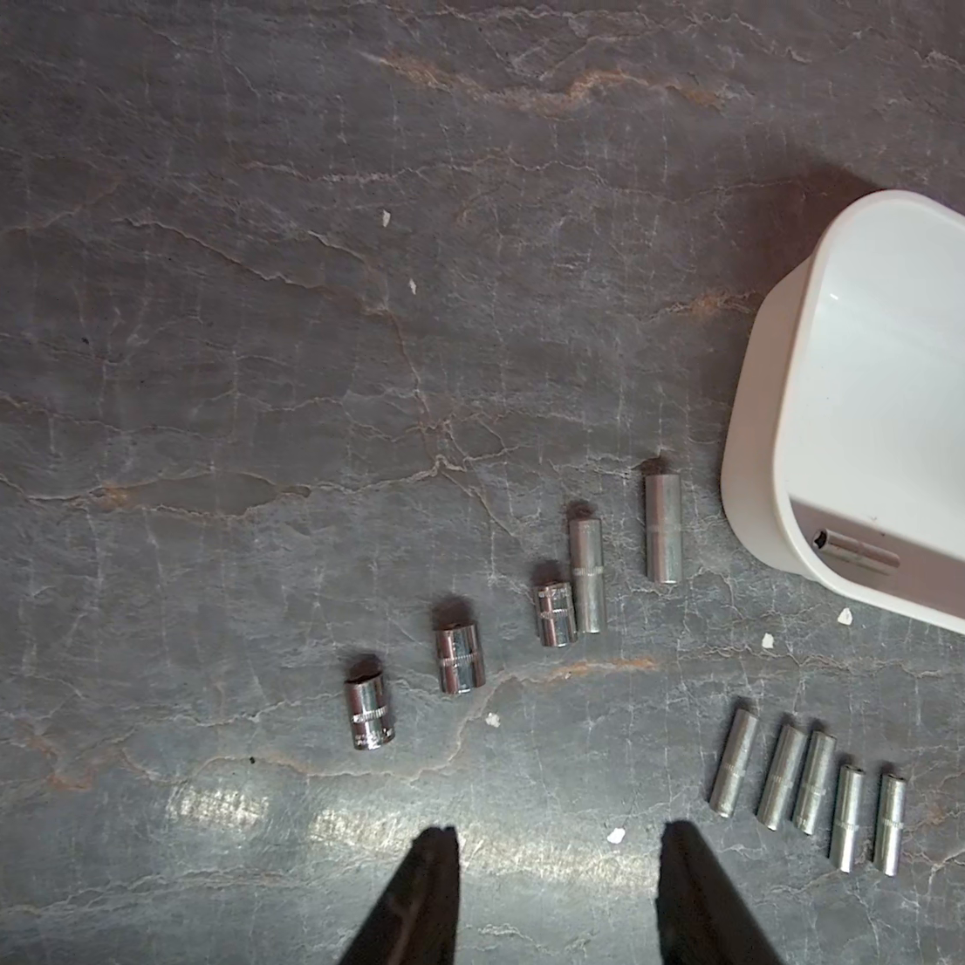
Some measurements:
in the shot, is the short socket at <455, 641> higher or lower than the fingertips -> higher
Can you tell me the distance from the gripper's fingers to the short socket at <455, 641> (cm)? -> 15.1 cm
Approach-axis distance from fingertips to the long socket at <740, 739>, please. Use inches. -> 5.8 in
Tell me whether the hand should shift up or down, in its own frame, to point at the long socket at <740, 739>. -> down
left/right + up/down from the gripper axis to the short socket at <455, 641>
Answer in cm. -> left by 4.1 cm / down by 6.2 cm
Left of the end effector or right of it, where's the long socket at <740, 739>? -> right
